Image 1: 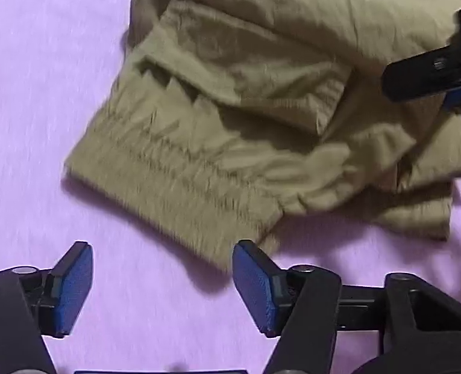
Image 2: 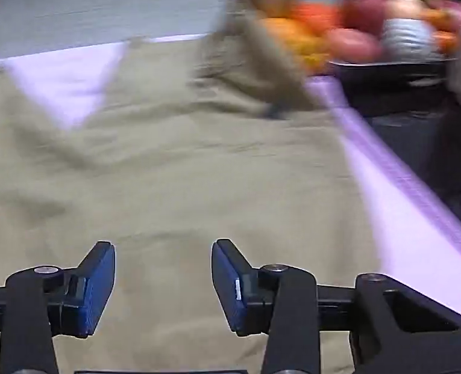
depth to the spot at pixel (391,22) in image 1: 189 millimeters
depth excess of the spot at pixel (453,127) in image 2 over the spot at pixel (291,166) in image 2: 93 millimeters
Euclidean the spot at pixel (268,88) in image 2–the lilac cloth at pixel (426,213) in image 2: 231 millimeters
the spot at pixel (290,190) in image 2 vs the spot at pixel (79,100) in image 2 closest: the spot at pixel (290,190) in image 2
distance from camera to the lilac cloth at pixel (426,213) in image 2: 400 millimeters
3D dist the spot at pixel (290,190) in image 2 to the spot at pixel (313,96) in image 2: 132 millimeters
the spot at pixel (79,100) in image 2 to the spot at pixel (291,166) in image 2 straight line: 261 millimeters
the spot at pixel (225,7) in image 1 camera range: 236 millimeters
